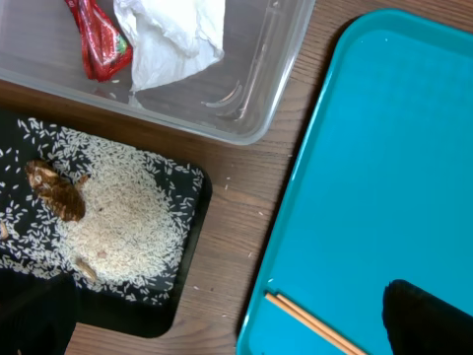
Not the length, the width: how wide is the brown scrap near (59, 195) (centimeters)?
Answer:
2.8 centimeters
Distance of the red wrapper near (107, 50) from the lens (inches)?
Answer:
10.9 inches
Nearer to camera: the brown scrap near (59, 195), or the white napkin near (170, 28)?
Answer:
the white napkin
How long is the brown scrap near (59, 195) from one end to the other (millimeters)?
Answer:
74 millimeters
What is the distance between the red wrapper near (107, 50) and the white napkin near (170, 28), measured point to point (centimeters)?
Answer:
6.0 centimeters
